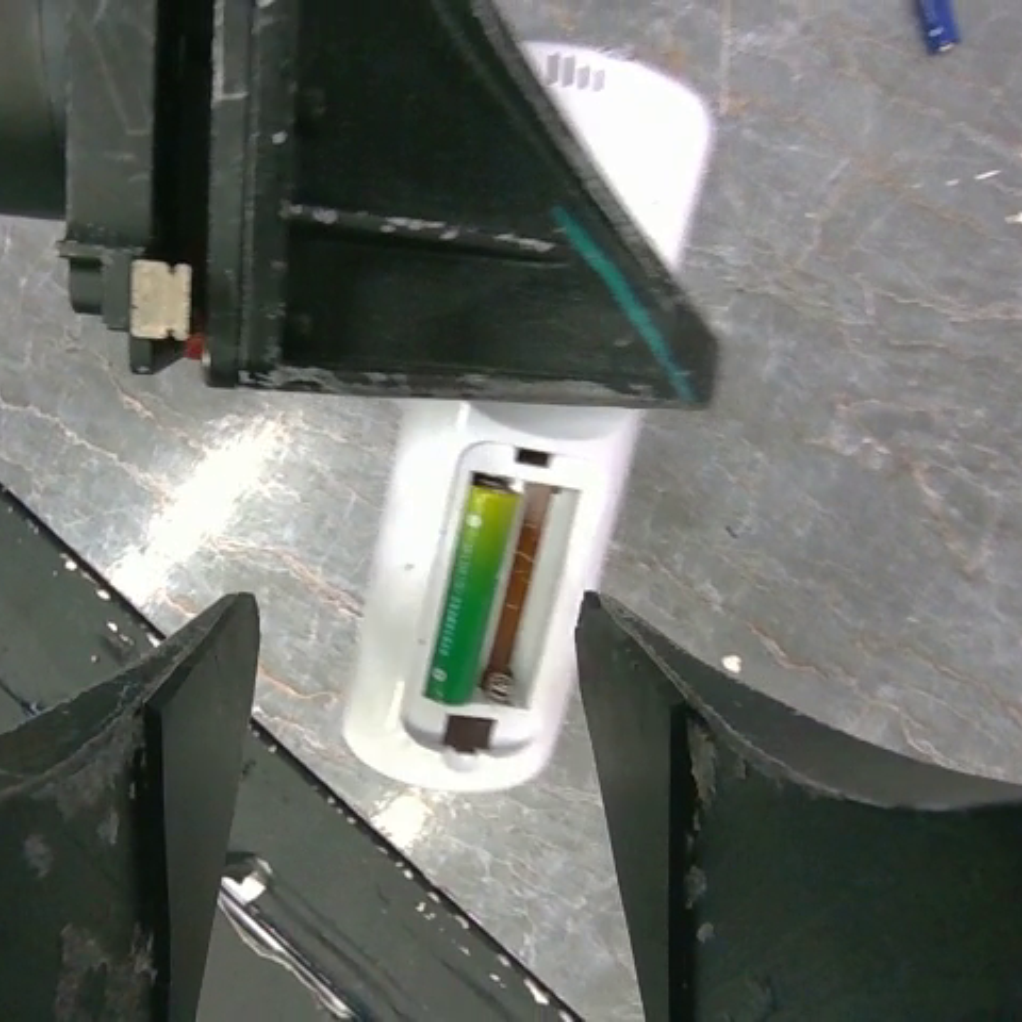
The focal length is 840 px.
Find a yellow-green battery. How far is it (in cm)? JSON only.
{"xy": [488, 512], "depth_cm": 15.2}
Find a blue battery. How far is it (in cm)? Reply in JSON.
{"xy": [937, 33], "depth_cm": 30.6}
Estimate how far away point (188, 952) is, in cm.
10.4
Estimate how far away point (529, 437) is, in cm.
14.9
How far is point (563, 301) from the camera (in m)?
0.134
